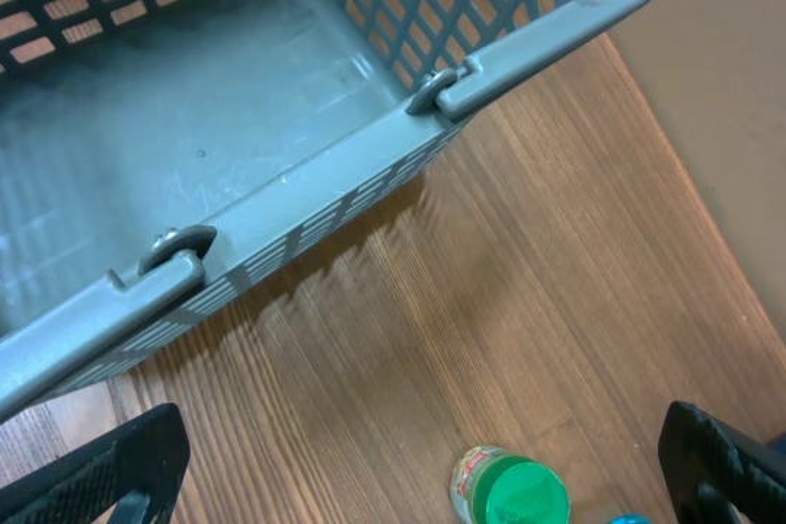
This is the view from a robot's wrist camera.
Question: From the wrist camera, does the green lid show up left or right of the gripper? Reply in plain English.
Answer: Relative to the gripper, the green lid is on the right.

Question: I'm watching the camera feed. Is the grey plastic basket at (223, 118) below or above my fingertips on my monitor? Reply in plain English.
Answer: In the shot, the grey plastic basket at (223, 118) is above the fingertips.

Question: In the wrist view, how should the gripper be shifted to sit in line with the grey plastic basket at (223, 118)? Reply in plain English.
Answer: To center the grey plastic basket on the tool axis, the gripper moves 16.9 centimetres to the left and 0.8 centimetres up.

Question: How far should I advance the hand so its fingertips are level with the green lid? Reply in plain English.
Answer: Projected onto the approach axis, the distance from the fingertips to the green lid comes to 15.5 centimetres.

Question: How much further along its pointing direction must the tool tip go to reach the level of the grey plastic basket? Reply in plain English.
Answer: To be level with the grey plastic basket, the gripper must still advance 33.3 centimetres.

